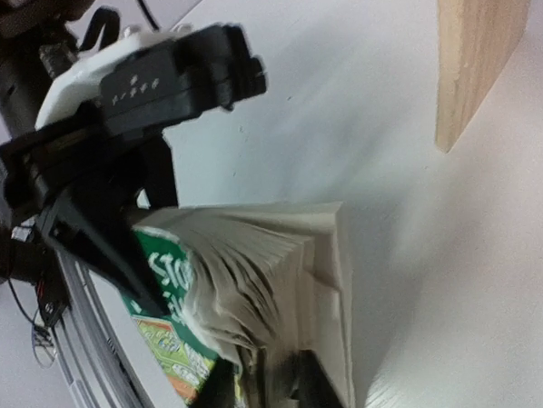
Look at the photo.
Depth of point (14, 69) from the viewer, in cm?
11.2
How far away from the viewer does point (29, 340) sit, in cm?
38.0
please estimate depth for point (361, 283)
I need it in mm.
231
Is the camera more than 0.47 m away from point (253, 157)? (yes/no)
no
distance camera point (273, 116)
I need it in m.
0.321
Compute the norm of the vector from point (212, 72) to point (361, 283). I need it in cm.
20.0
